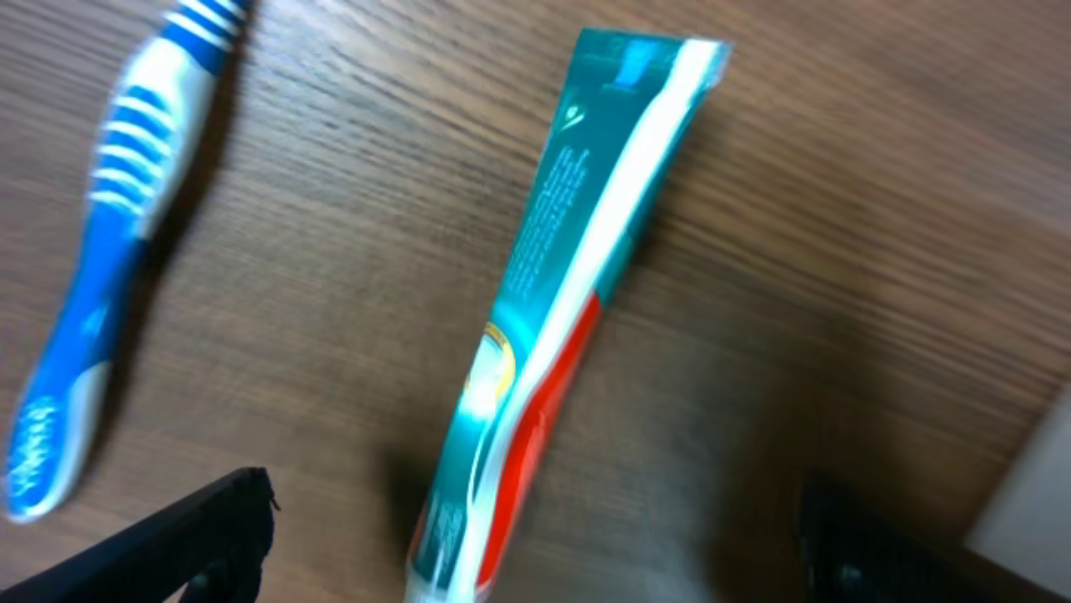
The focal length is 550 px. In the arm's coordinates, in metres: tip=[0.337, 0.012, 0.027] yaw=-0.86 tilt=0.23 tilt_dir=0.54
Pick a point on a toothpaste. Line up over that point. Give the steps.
Toothpaste: at (641, 77)
Spot straight below the gripper: (529, 444)
Error right in the image: about 0.019 m
Error up in the image: about 0.072 m
Image right, in the arm's axes = (cos(yaw), sin(yaw)) = (cos(-0.86), sin(-0.86)) = (0.652, -0.758)
Image up, in the arm's axes = (-sin(yaw), cos(yaw)) = (0.758, 0.652)
Move = error right * image right + error up * image up = 0.019 * (0.652, -0.758) + 0.072 * (0.758, 0.652) = (0.067, 0.033) m
New position = tip + move = (0.337, 0.012) + (0.067, 0.033) = (0.404, 0.045) m
Length of the move = sqrt(0.067^2 + 0.033^2) = 0.075 m
Lined up already (within 0.02 m)? 0.075 >= 0.02, so no
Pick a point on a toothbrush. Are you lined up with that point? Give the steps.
Toothbrush: at (161, 97)
Spot straight below the gripper: (529, 444)
Error right in the image: about -0.067 m
Error up in the image: about 0.067 m
Image right, in the arm's axes = (cos(yaw), sin(yaw)) = (cos(-0.86), sin(-0.86)) = (0.652, -0.758)
Image up, in the arm's axes = (-sin(yaw), cos(yaw)) = (0.758, 0.652)
Move = error right * image right + error up * image up = -0.067 * (0.652, -0.758) + 0.067 * (0.758, 0.652) = (0.007, 0.094) m
New position = tip + move = (0.337, 0.012) + (0.007, 0.094) = (0.344, 0.106) m
Length of the move = sqrt(0.007^2 + 0.094^2) = 0.094 m
Lined up (within 0.02 m)? 0.094 >= 0.02, so no
